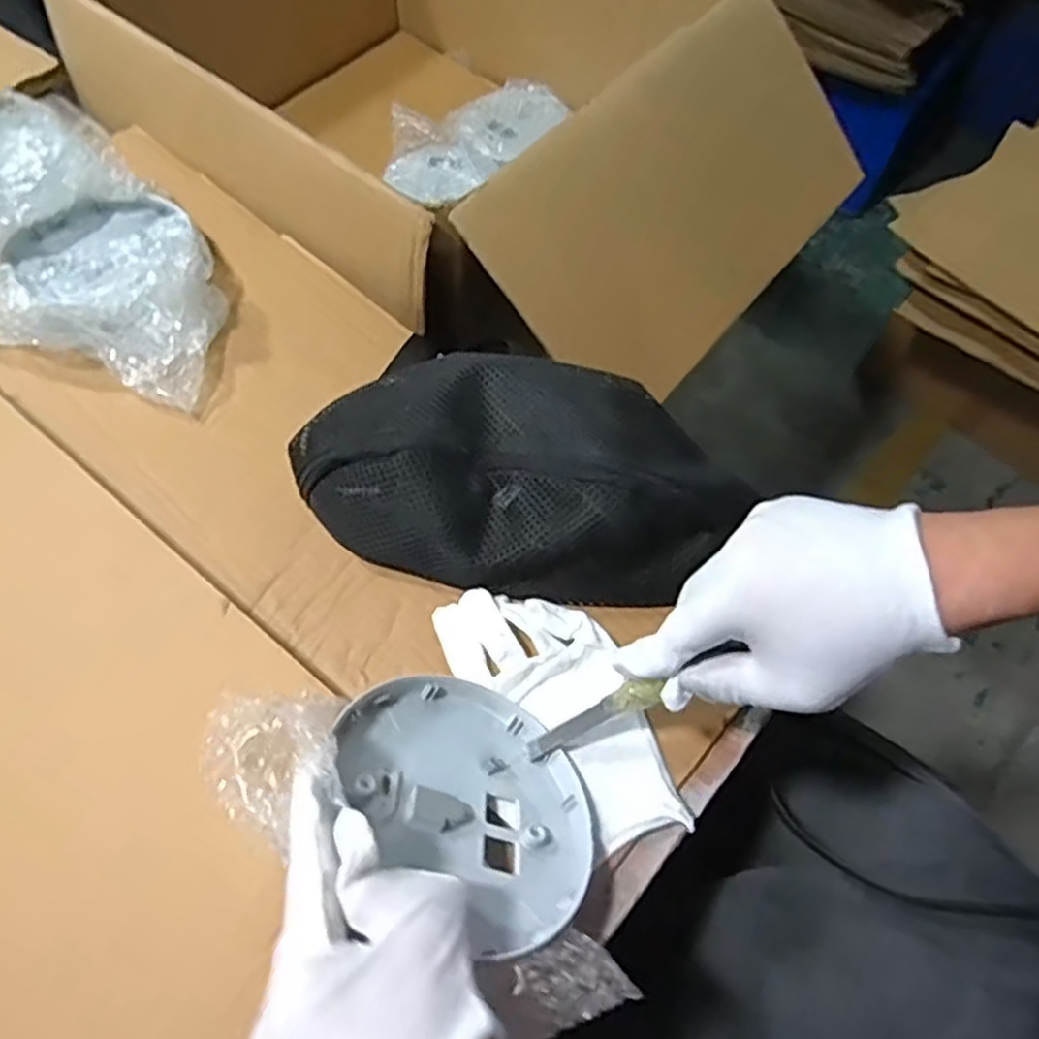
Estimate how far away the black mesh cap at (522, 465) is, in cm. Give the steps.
Opposite edges: (294, 435), (754, 507)
True size ≈ 28.3 cm
Size in the image = √((754 − 294)² + (507 − 435)²) = 466 px
Focal length ≈ 740 px
Depth = focal length × true size / size in the image = 740 × 28.3 / 466 = 44.9 cm
